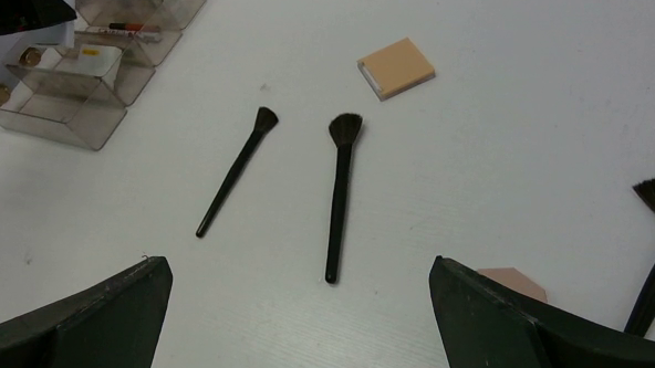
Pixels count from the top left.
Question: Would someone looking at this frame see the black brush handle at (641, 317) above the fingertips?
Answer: No.

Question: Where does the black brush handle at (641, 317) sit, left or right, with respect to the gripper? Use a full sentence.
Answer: The lateral correction needed for the black brush handle at (641, 317) is to the right.

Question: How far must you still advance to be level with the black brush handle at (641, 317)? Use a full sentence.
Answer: The approach-axis offset between the TCP and the black brush handle at (641, 317) is 6.0 centimetres.

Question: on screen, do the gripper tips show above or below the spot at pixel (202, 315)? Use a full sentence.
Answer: The gripper tips appear above the spot at pixel (202, 315) in the 2D image.

